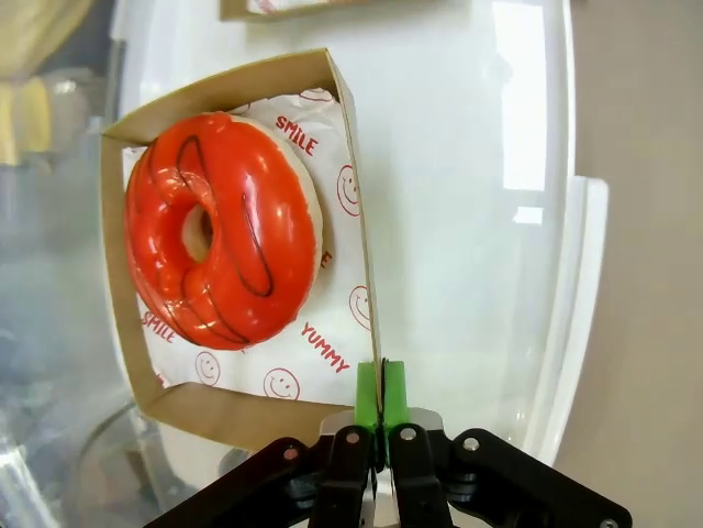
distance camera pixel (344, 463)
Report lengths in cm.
9.1 centimeters
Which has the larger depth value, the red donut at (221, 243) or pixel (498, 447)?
the red donut at (221, 243)
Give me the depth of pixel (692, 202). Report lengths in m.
0.150 meters
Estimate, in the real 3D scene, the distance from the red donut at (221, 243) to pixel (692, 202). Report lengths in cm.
22.8 centimeters
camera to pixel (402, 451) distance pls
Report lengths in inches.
3.8 inches
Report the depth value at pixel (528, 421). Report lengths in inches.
7.2 inches
